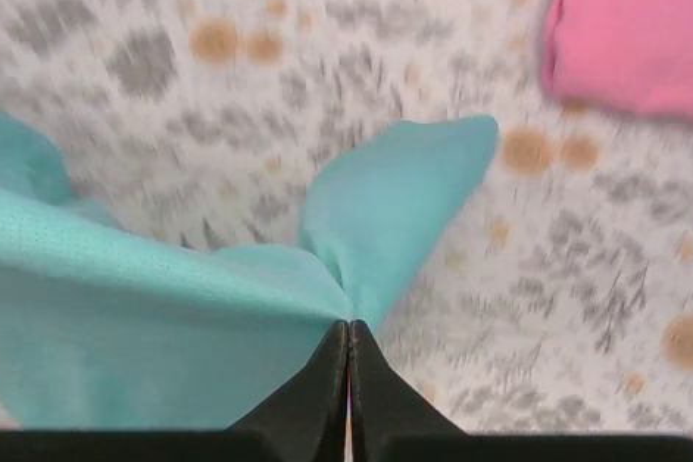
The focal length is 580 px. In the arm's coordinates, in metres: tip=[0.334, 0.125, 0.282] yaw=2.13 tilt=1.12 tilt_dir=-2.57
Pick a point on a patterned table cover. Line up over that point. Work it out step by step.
Patterned table cover: pixel (203, 47)
Going straight down, the gripper lands at: (365, 378)
Error right in the picture ≈ -0.130 m
Error up in the picture ≈ 0.261 m
Picture right, in the arm's axes = (cos(yaw), sin(yaw)) = (cos(2.13), sin(2.13)) = (-0.531, 0.848)
Picture up, in the arm's axes = (-sin(yaw), cos(yaw)) = (-0.848, -0.531)
Move = error right × picture right + error up × picture up = -0.130 × (-0.531, 0.848) + 0.261 × (-0.848, -0.531) = (-0.152, -0.249) m
Goal = tip + move = (0.334, 0.125) + (-0.152, -0.249) = (0.182, -0.124) m
Length of the move = √((-0.152)² + (-0.249)²) = 0.292 m
Lined up before moving (within 0.02 m)? 0.292 ≥ 0.02, so no
